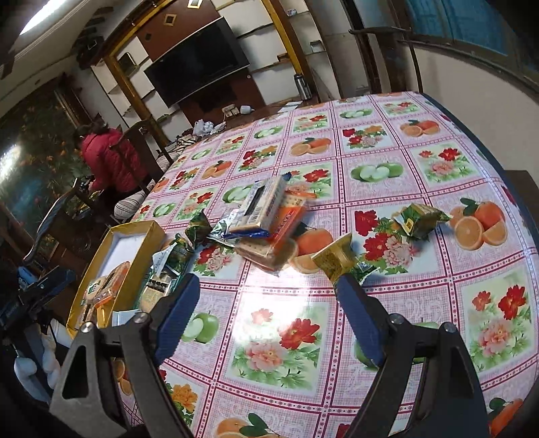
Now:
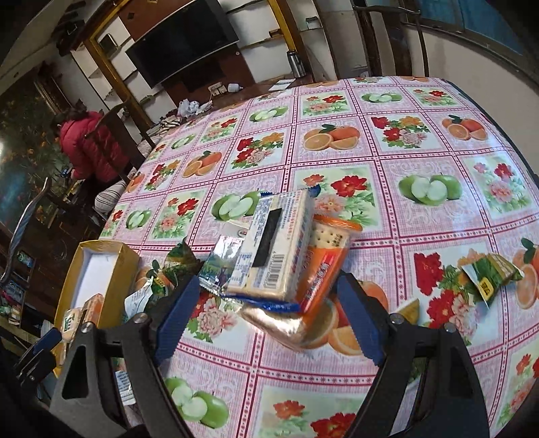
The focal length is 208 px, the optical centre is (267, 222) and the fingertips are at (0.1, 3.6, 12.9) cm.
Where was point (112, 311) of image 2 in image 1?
[139, 268]
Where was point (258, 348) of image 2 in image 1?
[245, 273]
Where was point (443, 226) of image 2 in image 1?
[380, 194]
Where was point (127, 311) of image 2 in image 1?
[154, 261]
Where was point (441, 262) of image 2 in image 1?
[376, 215]
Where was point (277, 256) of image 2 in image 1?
[258, 207]
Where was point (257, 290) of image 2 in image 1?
[245, 225]
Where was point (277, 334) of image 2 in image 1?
[256, 257]
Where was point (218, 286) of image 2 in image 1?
[223, 237]
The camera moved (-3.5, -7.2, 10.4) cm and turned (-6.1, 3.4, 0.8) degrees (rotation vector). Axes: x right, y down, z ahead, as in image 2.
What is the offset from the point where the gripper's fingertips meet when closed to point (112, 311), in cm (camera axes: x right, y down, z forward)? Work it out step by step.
In image 1: (139, 268)
Lens distortion: too large to triangulate
Depth by eye: about 21.4 cm
Right of the camera: about -22.2 cm
Down from the camera: about 12.7 cm
From the fingertips = (right, down, depth) - fingertips = (-22.2, 12.7, 21.4) - (0.1, 3.6, 12.9) = (-22.3, 9.1, 8.5) cm
Between the fingers? no
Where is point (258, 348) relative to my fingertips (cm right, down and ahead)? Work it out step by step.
In image 1: (245, 273)
Lens distortion: too large to triangulate
Depth by eye: about 15.8 cm
Right of the camera: about -0.8 cm
Down from the camera: about 11.1 cm
From the fingertips = (right, down, depth) - fingertips = (-0.8, 11.1, 15.8) - (0.1, 3.6, 12.9) = (-0.9, 7.5, 2.9) cm
Between the fingers? no
